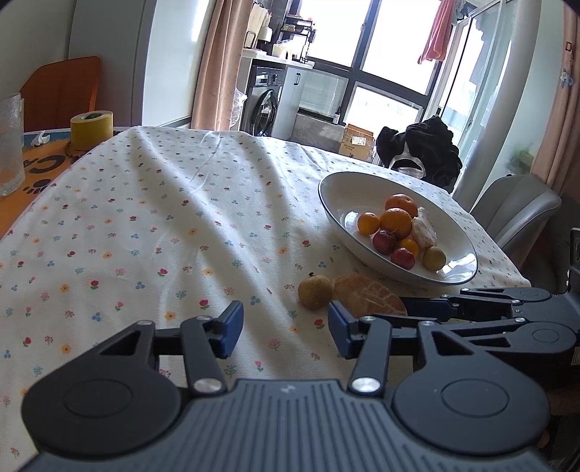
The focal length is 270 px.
Q1. In the camera view, does sliding the yellow tape roll toward the small round brown fruit at (315, 291) mean moving it right or left?
A1. right

Q2. Which direction, right or left from the camera's perspective, does the small round brown fruit at (315, 291) travel if someone pushes it directly toward the yellow tape roll?
A2. left

